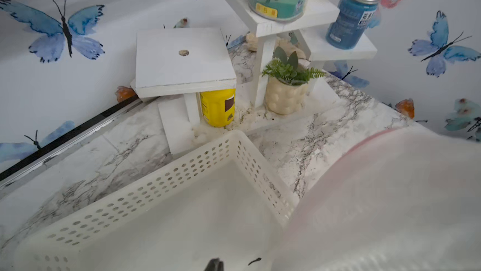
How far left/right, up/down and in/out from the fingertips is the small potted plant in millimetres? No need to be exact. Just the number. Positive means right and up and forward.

[91, 59, 367]

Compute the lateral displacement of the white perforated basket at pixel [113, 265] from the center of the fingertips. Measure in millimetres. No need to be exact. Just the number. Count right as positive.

-209

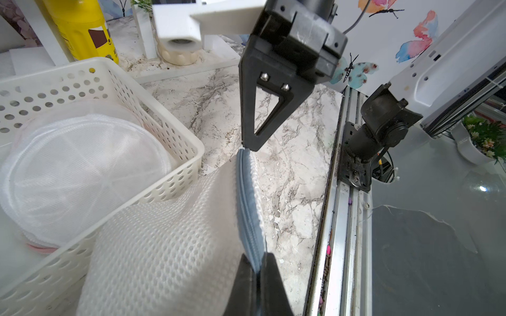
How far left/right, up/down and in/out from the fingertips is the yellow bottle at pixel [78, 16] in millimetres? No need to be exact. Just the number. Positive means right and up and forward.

[-290, 154, 297]

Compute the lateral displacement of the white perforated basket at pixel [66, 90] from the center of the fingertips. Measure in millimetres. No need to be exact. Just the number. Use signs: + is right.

-298

